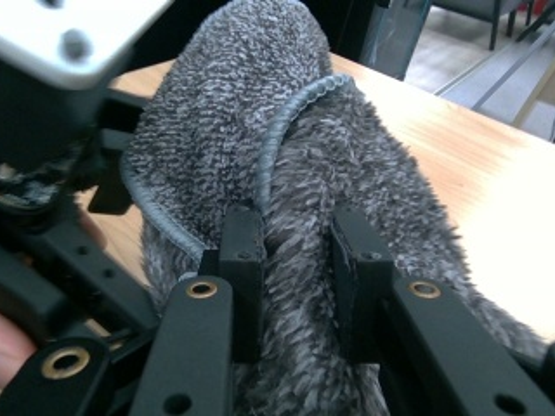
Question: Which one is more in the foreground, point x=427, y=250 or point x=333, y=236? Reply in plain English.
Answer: Point x=333, y=236 is nearer.

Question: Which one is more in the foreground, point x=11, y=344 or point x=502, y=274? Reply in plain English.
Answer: Point x=11, y=344 is nearer.

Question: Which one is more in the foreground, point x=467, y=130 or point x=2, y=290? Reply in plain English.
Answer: Point x=2, y=290 is nearer.

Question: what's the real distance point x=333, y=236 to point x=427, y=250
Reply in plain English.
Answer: Roughly 5cm.

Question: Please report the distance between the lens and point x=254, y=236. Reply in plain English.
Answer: 8cm.

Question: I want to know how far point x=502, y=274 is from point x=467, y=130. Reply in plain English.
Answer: Roughly 23cm in a straight line.

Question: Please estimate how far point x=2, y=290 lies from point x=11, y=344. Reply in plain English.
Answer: About 2cm apart.

